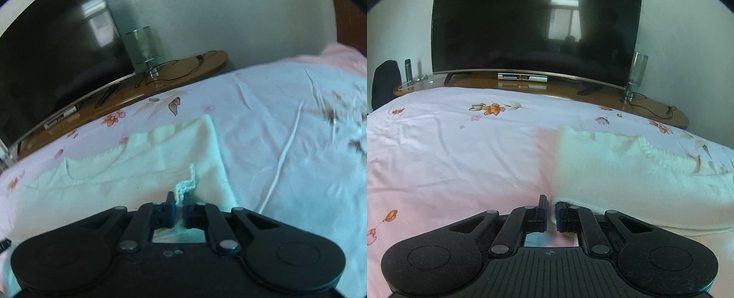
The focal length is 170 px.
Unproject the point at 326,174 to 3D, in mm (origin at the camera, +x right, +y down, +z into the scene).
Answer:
(163, 22, 138)

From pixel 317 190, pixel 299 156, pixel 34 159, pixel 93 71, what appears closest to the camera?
pixel 317 190

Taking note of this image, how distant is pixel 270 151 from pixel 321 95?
0.664 ft

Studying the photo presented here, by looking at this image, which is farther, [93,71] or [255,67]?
[93,71]

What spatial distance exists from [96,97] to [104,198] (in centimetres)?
79.3

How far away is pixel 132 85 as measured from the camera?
0.772m

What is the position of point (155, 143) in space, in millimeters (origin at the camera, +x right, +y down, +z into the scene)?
(-37, -17, 250)

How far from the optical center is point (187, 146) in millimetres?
222

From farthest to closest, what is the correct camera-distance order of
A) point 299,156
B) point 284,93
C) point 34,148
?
point 34,148 > point 284,93 > point 299,156

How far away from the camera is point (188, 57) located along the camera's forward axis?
92.1 centimetres

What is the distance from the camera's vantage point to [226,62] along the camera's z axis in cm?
73.3

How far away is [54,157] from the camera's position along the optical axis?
33.8cm

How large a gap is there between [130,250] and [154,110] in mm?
309

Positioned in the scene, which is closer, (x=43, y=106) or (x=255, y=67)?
(x=255, y=67)

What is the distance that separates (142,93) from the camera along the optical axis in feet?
2.204

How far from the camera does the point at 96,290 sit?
0.033 metres

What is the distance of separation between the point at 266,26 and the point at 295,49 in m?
0.317

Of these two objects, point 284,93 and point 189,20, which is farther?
point 189,20

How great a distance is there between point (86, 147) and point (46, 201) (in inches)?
5.53

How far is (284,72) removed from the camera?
322mm

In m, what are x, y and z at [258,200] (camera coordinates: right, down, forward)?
(0.075, 0.044, 0.149)

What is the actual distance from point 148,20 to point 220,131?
3.041ft

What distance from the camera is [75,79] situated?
0.676m
